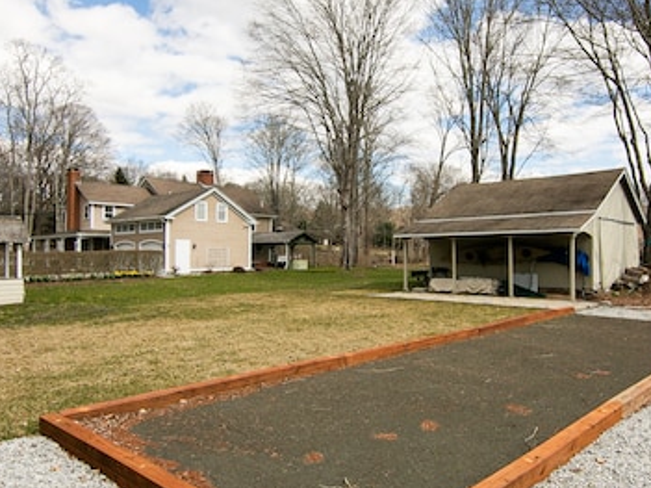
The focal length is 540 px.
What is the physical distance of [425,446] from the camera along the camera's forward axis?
13.6 feet

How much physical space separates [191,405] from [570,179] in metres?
16.9

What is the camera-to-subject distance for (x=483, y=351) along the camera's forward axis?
8025 mm

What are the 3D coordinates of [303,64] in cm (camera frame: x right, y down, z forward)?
(-126, -1065, 3203)

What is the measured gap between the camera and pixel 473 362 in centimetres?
719

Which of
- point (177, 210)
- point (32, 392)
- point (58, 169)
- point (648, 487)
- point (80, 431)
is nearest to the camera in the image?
point (648, 487)

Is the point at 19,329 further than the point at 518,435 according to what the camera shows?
Yes

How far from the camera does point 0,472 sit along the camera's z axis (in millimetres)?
3855

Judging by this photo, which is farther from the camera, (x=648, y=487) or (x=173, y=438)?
(x=173, y=438)

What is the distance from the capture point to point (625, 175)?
59.8 ft

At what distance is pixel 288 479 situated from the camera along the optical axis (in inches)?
140

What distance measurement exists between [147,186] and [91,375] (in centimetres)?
4211

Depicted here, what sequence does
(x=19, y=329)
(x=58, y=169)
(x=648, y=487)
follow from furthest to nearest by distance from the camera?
1. (x=58, y=169)
2. (x=19, y=329)
3. (x=648, y=487)

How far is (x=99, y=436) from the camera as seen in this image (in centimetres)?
424

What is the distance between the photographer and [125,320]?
39.7 ft

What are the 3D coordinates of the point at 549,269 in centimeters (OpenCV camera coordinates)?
(752, 87, 1773)

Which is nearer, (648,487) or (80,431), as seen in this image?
(648,487)

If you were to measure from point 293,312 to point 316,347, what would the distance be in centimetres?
508

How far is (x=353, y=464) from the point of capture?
3.80 m

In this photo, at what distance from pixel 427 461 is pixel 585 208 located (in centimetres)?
1465

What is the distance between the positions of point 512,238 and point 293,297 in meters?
7.51

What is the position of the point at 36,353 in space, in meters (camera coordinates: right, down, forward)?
(-4.30, 1.64, 8.21)

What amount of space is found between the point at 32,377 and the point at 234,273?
2585 cm
